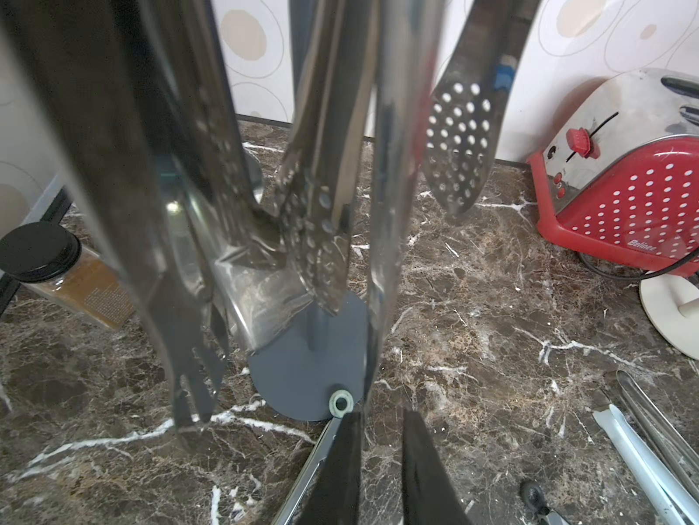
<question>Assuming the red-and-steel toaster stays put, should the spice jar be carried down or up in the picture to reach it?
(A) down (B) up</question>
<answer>(B) up</answer>
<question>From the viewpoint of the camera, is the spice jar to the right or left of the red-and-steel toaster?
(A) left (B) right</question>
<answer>(A) left</answer>
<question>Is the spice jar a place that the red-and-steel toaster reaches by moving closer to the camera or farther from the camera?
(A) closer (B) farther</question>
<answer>(A) closer</answer>
